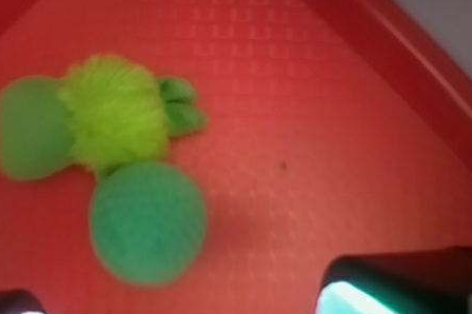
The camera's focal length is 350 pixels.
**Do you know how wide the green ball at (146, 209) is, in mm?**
37 mm.

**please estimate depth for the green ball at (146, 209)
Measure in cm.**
10.5 cm.

